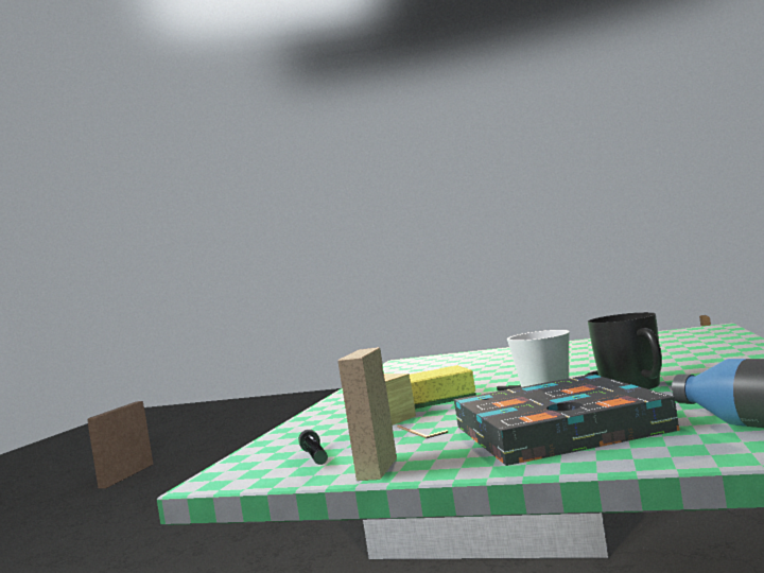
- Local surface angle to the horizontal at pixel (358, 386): 90°
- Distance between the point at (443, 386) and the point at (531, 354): 6.0 inches
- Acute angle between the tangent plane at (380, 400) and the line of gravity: 0°
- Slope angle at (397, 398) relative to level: 90°
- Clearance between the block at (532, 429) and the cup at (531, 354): 0.9 inches
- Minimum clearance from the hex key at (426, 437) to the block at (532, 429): 0.6 inches
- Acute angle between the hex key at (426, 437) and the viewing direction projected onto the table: 23°
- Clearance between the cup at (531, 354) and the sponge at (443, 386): 3.1 inches
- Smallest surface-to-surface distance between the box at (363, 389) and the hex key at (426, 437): 2.7 inches
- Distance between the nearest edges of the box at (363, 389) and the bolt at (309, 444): 1.8 inches
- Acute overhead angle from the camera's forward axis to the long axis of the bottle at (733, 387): 36°
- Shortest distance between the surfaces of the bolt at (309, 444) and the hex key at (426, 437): 4.0 inches
